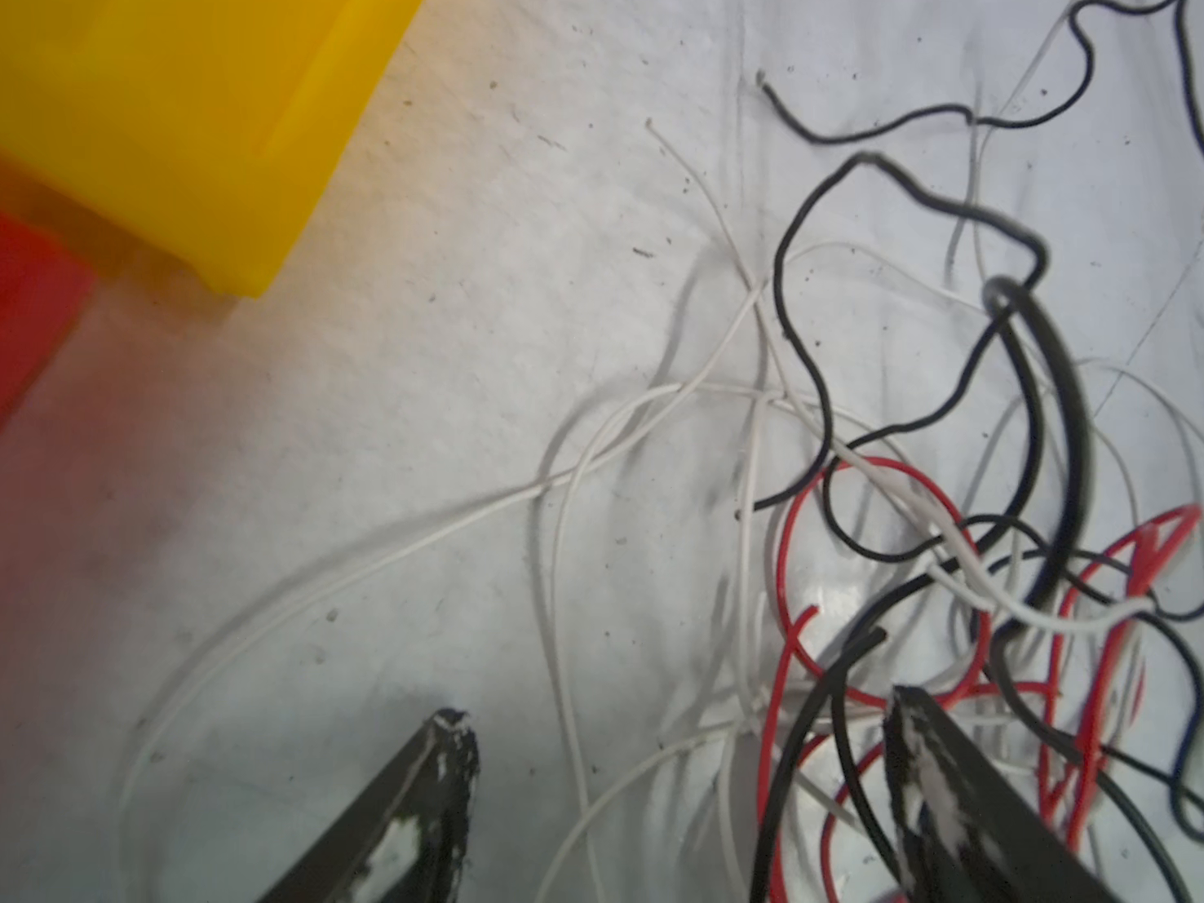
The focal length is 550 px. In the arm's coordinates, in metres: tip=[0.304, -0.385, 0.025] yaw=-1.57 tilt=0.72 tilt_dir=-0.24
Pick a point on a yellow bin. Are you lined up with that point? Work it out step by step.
Yellow bin: pixel (155, 64)
Where the gripper would land if lowered straight down: (637, 712)
Gap right in the image ≈ -0.066 m
Gap up in the image ≈ 0.079 m
Image right, in the arm's axes = (cos(yaw), sin(yaw)) = (cos(-1.57), sin(-1.57)) = (0.001, -1.000)
Image up, in the arm's axes = (-sin(yaw), cos(yaw)) = (1.000, 0.001)
Move = gap right * image right + gap up * image up = -0.066 * (0.001, -1.000) + 0.079 * (1.000, 0.001) = (0.079, 0.066) m
Goal = tip + move = (0.304, -0.385) + (0.079, 0.066) = (0.383, -0.319) m
Length of the move = sqrt(0.079^2 + 0.066^2) = 0.103 m
Lined up (within 0.02 m)? 0.103 >= 0.02, so no
